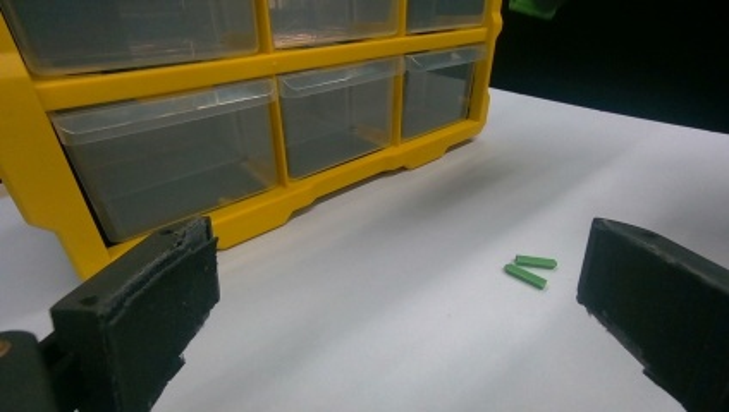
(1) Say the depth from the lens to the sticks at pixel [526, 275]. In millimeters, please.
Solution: 235mm.
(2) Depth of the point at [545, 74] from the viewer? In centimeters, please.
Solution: 63.0cm.
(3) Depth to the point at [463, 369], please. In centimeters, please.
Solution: 18.4cm.
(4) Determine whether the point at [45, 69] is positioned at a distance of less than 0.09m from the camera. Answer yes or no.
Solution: No.
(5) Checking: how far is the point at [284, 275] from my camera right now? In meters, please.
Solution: 0.240m.
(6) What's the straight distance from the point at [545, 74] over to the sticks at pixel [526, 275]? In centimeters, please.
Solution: 52.0cm.
